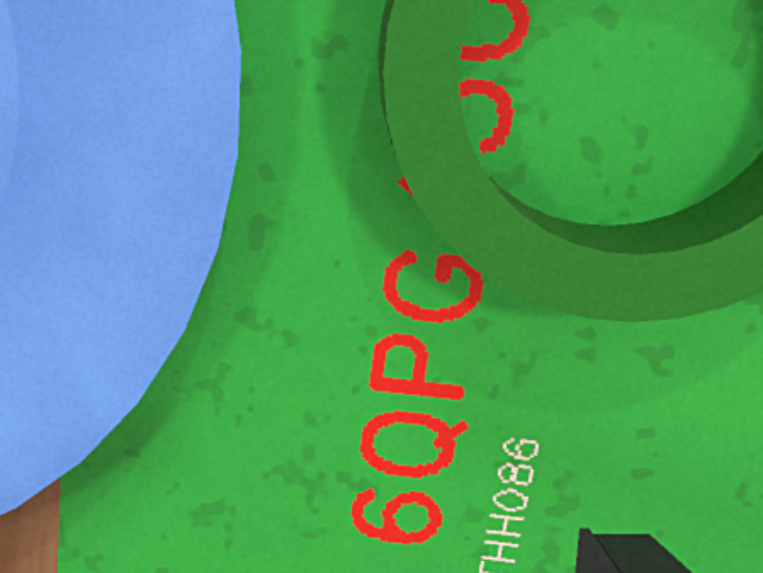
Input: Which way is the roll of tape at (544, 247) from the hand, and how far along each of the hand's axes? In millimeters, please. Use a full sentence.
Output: I can touch the roll of tape at (544, 247) with my fingertips by moving 64 mm right, 16 mm up and 99 mm forward.
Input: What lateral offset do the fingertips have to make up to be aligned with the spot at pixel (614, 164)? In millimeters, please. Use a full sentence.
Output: The lateral shift required before the jaws line up with the spot at pixel (614, 164) is 85 mm right.
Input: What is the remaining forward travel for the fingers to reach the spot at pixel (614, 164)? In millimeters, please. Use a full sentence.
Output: In the gripper's forward direction, the gap from the tips to the spot at pixel (614, 164) measures 121 mm.
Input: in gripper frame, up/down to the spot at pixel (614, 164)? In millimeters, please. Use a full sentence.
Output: In the wrist camera image, the vertical offset of the spot at pixel (614, 164) from the gripper's pointing line is 30 mm up.
